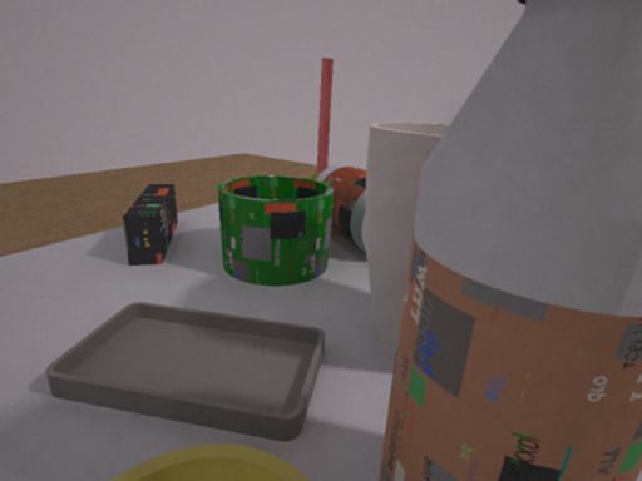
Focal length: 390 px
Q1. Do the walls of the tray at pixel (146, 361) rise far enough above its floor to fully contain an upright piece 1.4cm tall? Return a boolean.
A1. false

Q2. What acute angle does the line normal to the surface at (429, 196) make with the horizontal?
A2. around 0°

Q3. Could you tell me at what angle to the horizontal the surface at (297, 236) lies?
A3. around 89°

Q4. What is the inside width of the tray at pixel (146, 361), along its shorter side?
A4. around 5.4cm

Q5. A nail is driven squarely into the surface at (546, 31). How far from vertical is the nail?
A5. around 65°

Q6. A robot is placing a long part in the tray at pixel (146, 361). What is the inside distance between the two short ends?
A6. around 9.8cm

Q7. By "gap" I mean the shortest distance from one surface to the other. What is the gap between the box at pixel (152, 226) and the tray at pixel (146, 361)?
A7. around 7.0cm

